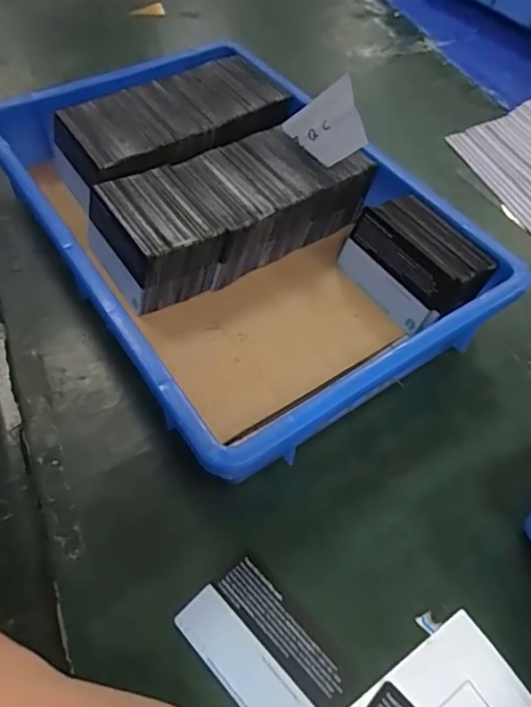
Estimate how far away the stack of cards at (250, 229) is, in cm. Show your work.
Edge pixels: (115, 252), (374, 164)
Real size ≈ 20.9 cm
Size in the image = √((374 − 115)² + (252 − 164)²) = 274 px
Focal length ≈ 530 px
Depth = focal length × real size ÷ size in the image = 530 × 20.9 ÷ 274 = 40.4 cm
